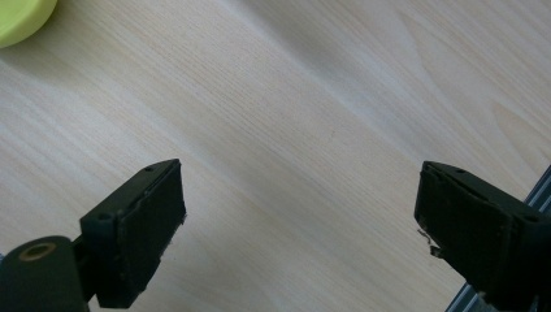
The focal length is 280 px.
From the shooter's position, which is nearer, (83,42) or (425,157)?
(83,42)

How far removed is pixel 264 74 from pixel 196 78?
0.131ft

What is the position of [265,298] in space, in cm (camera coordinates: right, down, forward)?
(-0.6, 8.8, 17.4)

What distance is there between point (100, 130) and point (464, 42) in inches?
9.09

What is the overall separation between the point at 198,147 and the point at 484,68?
190mm

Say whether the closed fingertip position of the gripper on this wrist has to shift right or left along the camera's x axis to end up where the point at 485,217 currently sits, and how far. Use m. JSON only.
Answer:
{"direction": "right", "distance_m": 0.042}

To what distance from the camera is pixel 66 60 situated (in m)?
0.158

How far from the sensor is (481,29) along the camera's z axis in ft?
0.595

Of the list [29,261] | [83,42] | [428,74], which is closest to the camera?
[29,261]

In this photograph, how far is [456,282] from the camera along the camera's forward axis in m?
0.187

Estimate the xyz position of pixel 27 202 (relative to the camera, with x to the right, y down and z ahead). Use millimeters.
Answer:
(-140, 26, 159)

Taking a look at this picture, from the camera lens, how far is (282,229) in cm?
17.4

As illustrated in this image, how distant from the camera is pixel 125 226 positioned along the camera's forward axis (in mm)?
64

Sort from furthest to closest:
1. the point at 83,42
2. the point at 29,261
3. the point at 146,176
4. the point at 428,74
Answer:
the point at 428,74 → the point at 83,42 → the point at 146,176 → the point at 29,261

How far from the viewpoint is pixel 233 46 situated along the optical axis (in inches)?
6.57

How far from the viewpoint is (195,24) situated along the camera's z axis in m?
0.164

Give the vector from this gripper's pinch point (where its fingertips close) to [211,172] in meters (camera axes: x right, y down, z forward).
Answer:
(-0.047, 0.003, 0.056)

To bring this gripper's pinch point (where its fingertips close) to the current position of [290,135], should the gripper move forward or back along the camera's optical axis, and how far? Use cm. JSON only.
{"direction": "forward", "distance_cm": 6.0}

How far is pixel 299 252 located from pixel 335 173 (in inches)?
2.14

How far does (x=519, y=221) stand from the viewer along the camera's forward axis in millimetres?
60

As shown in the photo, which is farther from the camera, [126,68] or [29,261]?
[126,68]

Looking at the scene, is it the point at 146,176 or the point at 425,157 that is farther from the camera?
the point at 425,157

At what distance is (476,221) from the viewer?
0.070 meters

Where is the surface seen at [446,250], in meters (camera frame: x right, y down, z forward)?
(0.049, 0.027, 0.080)

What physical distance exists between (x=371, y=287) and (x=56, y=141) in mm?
209

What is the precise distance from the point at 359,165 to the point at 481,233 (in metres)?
0.110

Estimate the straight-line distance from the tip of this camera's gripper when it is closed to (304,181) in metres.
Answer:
0.063
